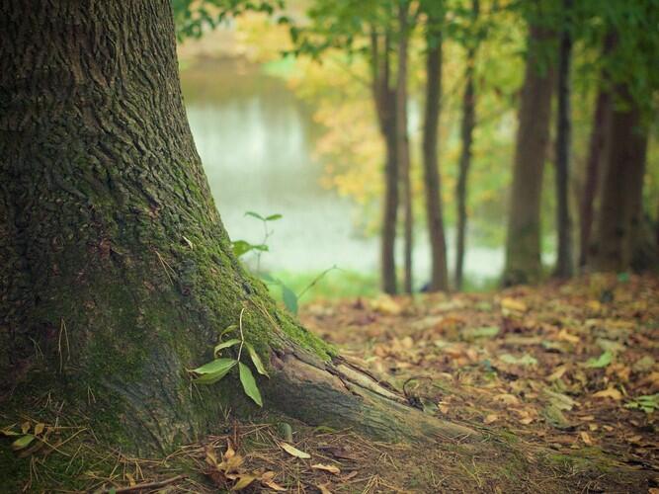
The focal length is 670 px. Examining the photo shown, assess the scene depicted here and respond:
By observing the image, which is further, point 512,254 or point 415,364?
point 512,254

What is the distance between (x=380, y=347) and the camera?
3.69 m

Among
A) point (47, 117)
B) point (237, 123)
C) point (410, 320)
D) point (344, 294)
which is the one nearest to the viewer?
point (47, 117)

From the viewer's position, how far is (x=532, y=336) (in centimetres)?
426

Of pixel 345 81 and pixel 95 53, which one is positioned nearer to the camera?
pixel 95 53

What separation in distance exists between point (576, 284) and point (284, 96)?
63.0ft

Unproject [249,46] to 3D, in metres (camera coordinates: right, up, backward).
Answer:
(-2.06, 5.16, -17.41)

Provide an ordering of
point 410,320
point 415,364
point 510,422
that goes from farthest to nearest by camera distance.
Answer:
point 410,320 > point 415,364 > point 510,422

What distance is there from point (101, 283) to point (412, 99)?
22.8m

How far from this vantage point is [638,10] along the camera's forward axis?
16.9 feet

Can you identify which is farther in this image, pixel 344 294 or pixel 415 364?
pixel 344 294

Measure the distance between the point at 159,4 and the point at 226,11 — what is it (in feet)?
8.66

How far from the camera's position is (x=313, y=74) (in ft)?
52.2

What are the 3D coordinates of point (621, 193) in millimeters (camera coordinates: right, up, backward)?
(3560, 655, -8211)

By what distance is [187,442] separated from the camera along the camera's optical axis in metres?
2.33

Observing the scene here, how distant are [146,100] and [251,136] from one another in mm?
22363

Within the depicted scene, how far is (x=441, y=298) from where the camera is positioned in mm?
6543

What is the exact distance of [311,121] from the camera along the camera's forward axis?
2397 cm

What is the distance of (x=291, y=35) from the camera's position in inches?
213

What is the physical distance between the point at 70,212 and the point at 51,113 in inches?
13.5

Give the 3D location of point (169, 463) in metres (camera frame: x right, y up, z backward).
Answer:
(-0.53, -0.72, -2.25)

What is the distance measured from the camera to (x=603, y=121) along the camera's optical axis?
1003 cm

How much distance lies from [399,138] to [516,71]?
4898 millimetres
